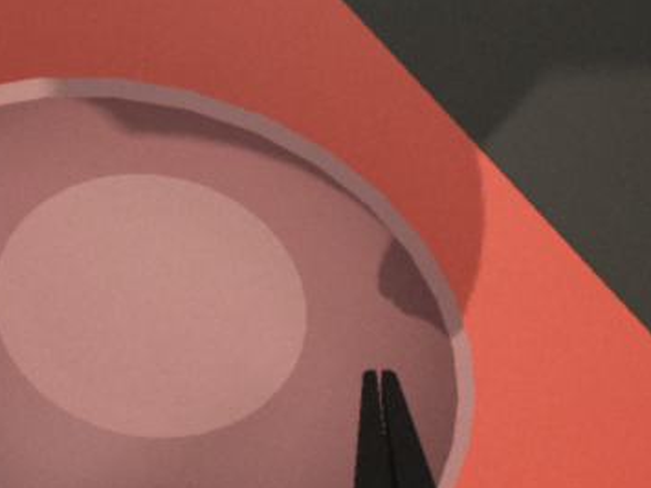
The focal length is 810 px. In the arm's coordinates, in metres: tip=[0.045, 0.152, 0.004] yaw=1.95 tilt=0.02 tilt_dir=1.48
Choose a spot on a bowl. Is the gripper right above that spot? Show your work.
Bowl: at (101, 358)
Where the gripper would land: (368, 309)
Offset right in the image ≈ -0.059 m
Offset up in the image ≈ -0.018 m
Image right, in the arm's axes = (cos(yaw), sin(yaw)) = (cos(1.95), sin(1.95)) = (-0.370, 0.929)
Image up, in the arm's axes = (-sin(yaw), cos(yaw)) = (-0.929, -0.370)
Move = offset right · image right + offset up · image up = -0.059 · (-0.370, 0.929) + (-0.018) · (-0.929, -0.370) = (0.039, -0.048) m
Goal = tip + move = (0.045, 0.152) + (0.039, -0.048) = (0.084, 0.104) m
Length of the move = √(0.039² + (-0.048)²) = 0.062 m
Lined up (within 0.02 m)? 0.062 ≥ 0.02, so no
